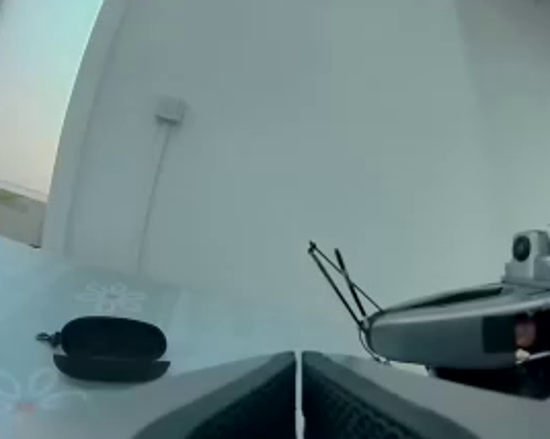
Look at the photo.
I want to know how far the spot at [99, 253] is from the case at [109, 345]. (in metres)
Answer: 0.707 metres
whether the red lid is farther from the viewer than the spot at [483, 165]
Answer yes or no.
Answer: The camera can't see the red lid from here.
